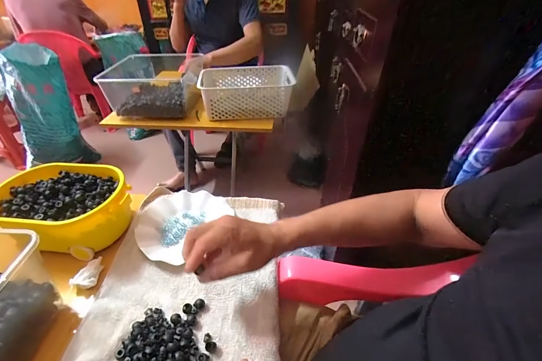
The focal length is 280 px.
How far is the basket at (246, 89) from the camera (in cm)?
95.6
